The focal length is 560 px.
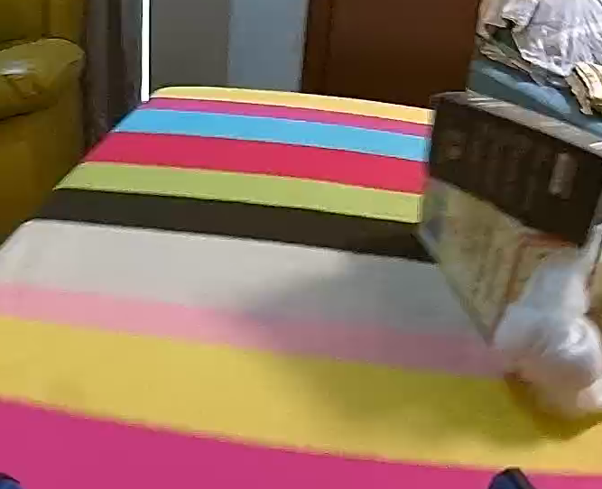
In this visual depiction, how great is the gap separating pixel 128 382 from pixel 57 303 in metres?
0.063

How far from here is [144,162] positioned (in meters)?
0.372

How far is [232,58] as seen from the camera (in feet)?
5.138

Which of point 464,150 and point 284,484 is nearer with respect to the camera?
point 284,484

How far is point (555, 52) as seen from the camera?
5.227ft

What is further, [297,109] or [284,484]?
[297,109]

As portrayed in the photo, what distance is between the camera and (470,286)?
24.9cm

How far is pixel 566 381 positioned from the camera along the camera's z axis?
0.620ft

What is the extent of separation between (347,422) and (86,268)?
0.483 ft

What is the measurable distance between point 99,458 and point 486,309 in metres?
0.169

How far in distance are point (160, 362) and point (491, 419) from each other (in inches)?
5.06

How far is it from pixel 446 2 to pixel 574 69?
0.970 m

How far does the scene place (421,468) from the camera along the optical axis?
17.2cm

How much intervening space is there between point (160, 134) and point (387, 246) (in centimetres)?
21.9

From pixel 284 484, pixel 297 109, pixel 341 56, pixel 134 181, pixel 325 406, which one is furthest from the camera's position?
pixel 341 56

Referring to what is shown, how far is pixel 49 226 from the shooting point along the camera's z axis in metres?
0.286

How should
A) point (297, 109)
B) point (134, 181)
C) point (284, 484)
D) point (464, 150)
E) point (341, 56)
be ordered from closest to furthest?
point (284, 484)
point (464, 150)
point (134, 181)
point (297, 109)
point (341, 56)

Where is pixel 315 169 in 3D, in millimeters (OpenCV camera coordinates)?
(10, -52, 382)

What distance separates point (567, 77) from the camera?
1553 mm

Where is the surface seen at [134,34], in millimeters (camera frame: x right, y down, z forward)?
(-505, -675, 1611)

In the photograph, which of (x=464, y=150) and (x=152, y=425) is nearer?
(x=152, y=425)

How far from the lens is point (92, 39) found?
1.580 meters

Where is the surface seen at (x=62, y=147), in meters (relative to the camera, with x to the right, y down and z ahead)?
(-0.482, -0.211, 1.057)
